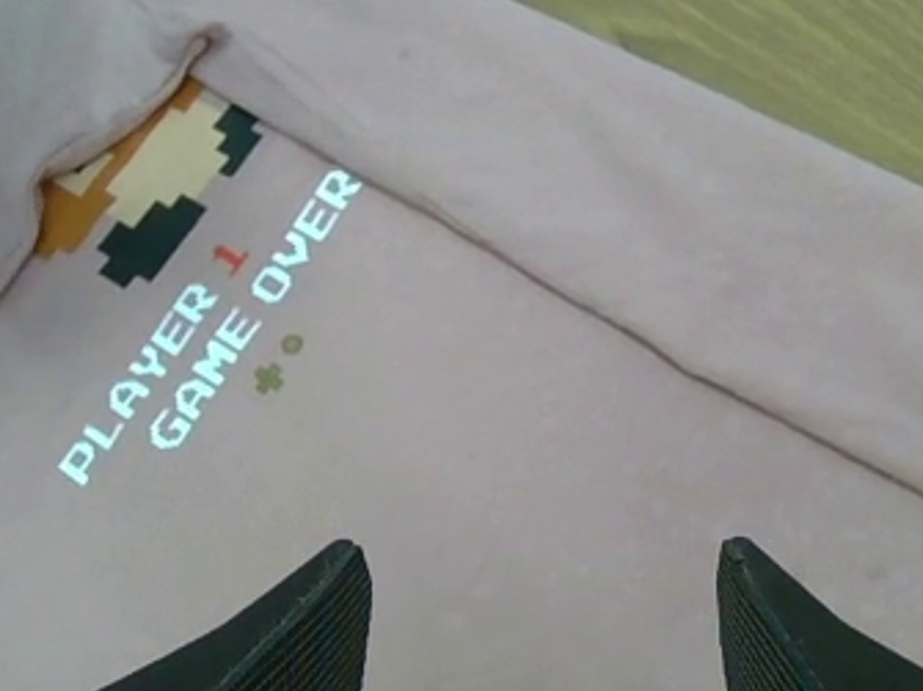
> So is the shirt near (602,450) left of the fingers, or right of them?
right
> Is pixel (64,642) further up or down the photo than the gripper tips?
down
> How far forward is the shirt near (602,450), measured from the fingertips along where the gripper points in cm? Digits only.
13.2
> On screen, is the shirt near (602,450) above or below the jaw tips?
above
